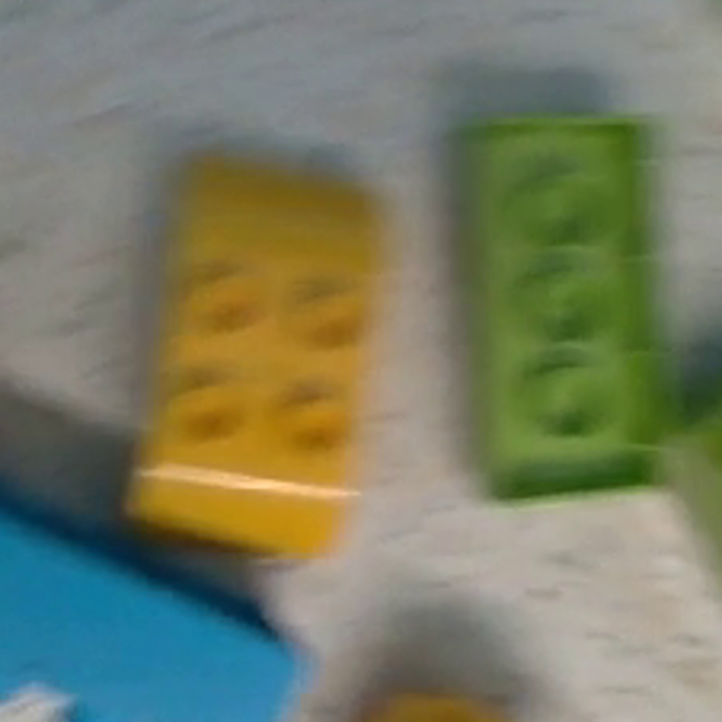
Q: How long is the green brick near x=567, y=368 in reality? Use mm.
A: Roughly 63mm.
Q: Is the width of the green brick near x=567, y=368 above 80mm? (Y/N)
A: N.
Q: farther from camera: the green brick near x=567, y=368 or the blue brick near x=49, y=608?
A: The green brick.
